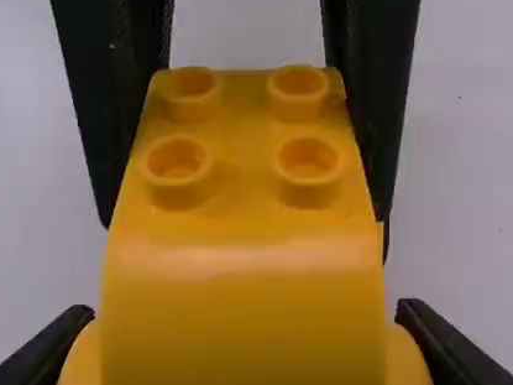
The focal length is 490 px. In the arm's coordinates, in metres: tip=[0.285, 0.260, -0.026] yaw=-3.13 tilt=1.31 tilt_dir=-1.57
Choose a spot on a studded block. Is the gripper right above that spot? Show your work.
Studded block: at (242, 250)
Spot straight below the gripper: (251, 329)
Offset right in the image ≈ -0.002 m
Offset up in the image ≈ -0.013 m, ignoring height (the point only appears above the landing spot because of the viewpoint)
Image right, in the arm's axes = (cos(yaw), sin(yaw)) = (cos(-3.13), sin(-3.13)) = (-1.000, -0.012)
Image up, in the arm's axes = (-sin(yaw), cos(yaw)) = (0.012, -1.000)
Move = offset right × image right + offset up × image up = -0.002 × (-1.000, -0.012) + (-0.013) × (0.012, -1.000) = (0.002, 0.013) m
Target = tip + move = (0.285, 0.260) + (0.002, 0.013) = (0.287, 0.273) m
Length of the move = √(0.002² + 0.013²) = 0.013 m
Lined up (within 0.02 m)? 0.013 < 0.02, so yes
